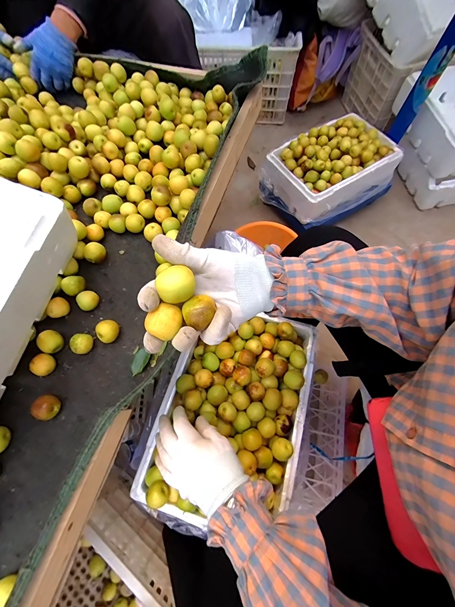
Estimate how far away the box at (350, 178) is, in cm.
85.0
